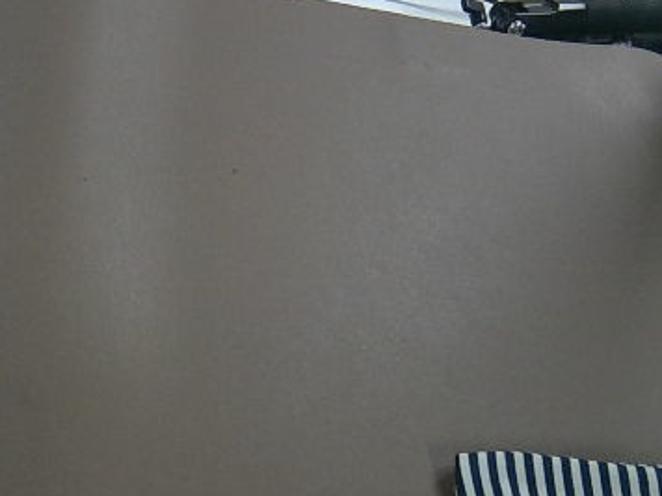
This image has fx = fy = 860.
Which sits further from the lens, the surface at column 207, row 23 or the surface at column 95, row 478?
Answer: surface at column 207, row 23
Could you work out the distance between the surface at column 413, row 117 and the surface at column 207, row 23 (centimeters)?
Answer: 10
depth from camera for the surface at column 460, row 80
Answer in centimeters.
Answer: 43
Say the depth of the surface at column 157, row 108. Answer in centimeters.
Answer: 37
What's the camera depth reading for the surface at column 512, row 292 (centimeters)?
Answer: 37
